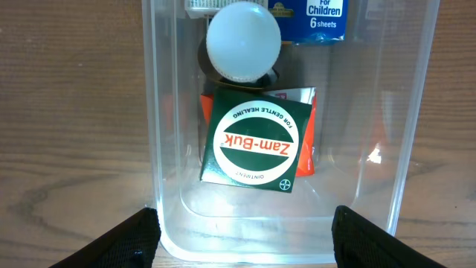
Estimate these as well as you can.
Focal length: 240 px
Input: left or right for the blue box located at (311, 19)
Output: Right.
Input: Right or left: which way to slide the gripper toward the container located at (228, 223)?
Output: Left.
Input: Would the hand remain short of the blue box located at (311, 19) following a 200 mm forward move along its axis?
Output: No.
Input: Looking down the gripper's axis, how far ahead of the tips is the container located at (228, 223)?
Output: ~104 mm.
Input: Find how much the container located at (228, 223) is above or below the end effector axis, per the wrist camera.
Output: Down: 111 mm.
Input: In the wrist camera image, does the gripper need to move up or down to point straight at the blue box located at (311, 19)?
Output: Up.
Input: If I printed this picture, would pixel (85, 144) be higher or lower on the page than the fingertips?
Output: Higher.
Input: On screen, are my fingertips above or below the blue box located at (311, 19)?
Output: Below.
